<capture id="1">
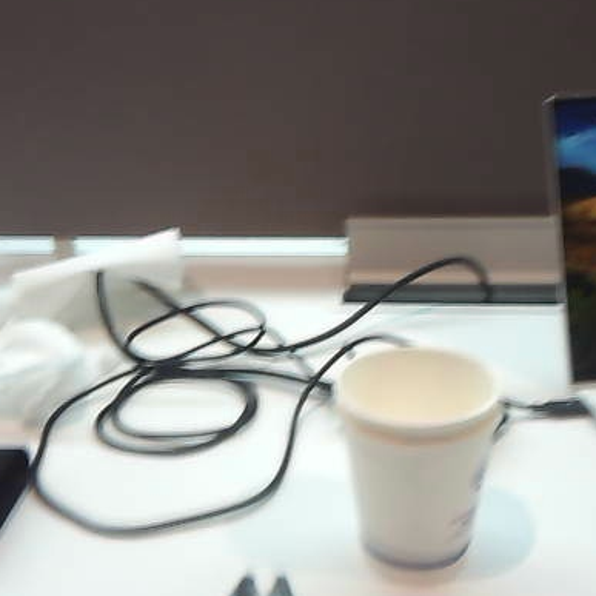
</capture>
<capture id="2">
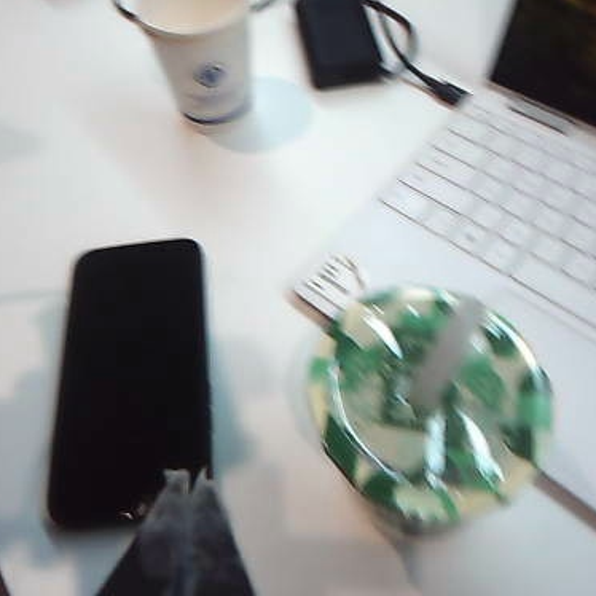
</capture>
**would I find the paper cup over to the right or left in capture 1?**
Right.

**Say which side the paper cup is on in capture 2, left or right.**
Left.

